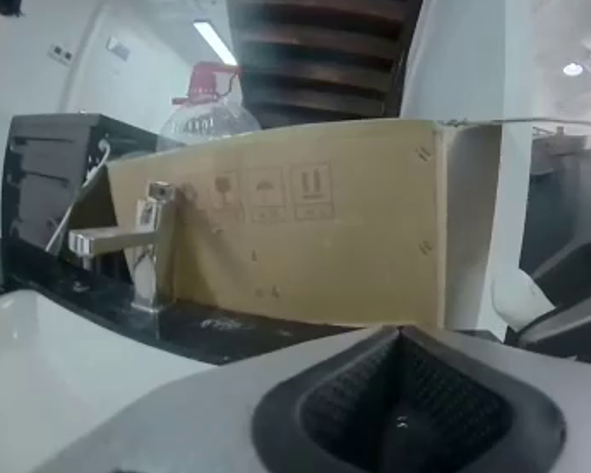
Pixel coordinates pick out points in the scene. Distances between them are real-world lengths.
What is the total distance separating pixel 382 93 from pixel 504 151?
1.690 m

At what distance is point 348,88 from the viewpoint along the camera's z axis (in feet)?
6.328

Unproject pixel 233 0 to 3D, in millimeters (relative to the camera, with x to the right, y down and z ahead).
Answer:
(-573, -1572, 1465)

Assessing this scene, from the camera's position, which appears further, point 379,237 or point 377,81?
point 377,81

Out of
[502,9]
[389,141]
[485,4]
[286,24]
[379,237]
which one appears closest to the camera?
[389,141]

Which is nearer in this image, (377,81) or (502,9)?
(502,9)

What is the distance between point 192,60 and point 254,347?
13.003 feet

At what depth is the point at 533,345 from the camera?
0.114 meters

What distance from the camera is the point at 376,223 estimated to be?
1.027 ft

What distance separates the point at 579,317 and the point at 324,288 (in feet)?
0.978

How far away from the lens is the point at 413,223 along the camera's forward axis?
0.985 ft

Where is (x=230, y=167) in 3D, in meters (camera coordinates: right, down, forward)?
(-0.088, -0.088, 0.350)

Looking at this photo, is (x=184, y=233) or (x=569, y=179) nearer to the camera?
(x=184, y=233)

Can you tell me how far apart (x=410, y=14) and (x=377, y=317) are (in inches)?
72.29

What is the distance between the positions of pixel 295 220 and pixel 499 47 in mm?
728

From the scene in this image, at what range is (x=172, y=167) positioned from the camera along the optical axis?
0.382 metres

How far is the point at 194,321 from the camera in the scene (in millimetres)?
367

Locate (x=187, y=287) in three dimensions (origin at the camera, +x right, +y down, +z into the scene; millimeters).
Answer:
(-170, 79, 426)

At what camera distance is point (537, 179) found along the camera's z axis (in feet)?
1.789

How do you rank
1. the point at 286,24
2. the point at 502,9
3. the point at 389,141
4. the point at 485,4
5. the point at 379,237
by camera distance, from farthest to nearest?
the point at 286,24 → the point at 485,4 → the point at 502,9 → the point at 379,237 → the point at 389,141

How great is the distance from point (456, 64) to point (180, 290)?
3.866ft

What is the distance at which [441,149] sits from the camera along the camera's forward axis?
0.264 m

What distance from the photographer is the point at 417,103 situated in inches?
57.33
